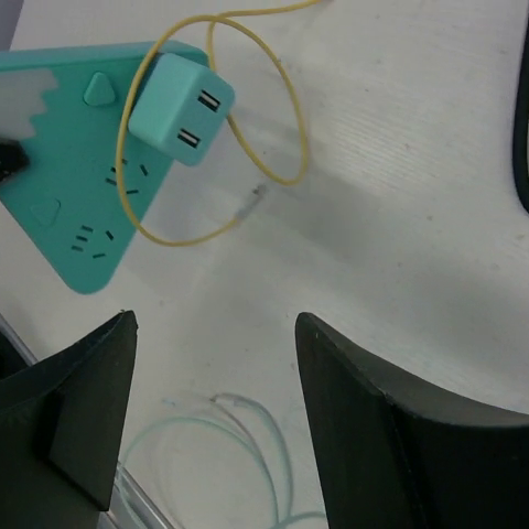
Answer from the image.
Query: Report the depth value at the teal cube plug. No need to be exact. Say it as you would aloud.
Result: eighteen centimetres
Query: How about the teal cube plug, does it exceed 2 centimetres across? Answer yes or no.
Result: yes
